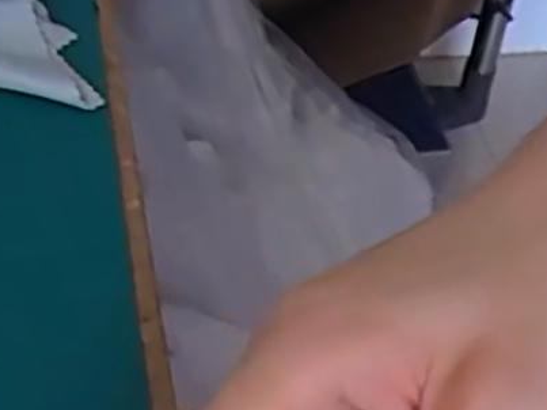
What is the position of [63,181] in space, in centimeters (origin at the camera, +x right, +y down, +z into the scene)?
(-6.6, -0.8, 30.9)

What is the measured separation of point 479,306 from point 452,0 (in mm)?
1328

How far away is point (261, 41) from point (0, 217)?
68.4cm

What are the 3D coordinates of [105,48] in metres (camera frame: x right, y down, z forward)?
(-0.059, -0.055, 0.348)

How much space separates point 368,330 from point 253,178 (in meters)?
0.775

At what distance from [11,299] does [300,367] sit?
117 millimetres

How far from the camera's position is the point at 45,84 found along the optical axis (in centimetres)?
31.7

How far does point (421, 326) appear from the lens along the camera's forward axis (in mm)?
199

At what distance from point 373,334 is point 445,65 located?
4.561 feet

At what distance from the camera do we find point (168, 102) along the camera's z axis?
92.3 centimetres

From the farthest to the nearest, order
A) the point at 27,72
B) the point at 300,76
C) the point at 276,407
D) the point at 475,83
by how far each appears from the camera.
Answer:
the point at 475,83
the point at 300,76
the point at 27,72
the point at 276,407

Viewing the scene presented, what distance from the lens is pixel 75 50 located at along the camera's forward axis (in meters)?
0.341

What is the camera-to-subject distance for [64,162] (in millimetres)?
311

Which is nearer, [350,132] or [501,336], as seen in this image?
[501,336]

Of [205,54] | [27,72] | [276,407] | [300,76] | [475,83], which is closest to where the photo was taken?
[276,407]

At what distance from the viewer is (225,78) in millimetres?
936

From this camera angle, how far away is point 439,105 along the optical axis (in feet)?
4.520

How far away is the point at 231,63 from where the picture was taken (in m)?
0.937

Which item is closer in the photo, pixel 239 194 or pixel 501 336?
pixel 501 336

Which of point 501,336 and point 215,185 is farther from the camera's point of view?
point 215,185

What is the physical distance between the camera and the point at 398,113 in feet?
4.423

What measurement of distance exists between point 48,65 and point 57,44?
1.6 centimetres

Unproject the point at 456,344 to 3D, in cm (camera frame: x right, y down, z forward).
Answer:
(3.6, 2.7, 19.7)
